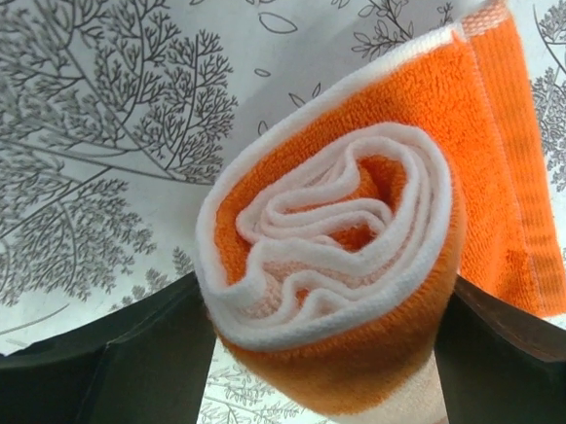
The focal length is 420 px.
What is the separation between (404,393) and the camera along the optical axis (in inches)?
4.94

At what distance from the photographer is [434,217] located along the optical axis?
0.104 metres

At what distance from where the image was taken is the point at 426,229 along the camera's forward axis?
0.341ft

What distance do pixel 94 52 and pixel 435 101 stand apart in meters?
0.096

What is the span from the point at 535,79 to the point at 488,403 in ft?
0.433

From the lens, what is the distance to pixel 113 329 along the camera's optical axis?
89mm

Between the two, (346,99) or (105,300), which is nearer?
(346,99)

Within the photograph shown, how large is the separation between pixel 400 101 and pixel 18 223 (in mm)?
116

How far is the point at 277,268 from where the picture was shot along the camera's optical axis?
0.354ft

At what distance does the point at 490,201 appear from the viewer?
157 mm

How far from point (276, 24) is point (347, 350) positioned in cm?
8.9

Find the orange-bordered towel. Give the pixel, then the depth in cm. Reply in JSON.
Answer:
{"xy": [345, 222], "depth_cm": 11.0}

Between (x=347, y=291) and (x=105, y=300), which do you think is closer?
(x=347, y=291)

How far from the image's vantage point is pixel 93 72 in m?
0.110

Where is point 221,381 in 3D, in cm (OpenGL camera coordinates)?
(-2.9, -8.1, -20.3)

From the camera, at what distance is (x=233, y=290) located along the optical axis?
0.348ft

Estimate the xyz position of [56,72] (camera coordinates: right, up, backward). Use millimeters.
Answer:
(-54, 34, -107)

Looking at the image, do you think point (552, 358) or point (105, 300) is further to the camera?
point (105, 300)
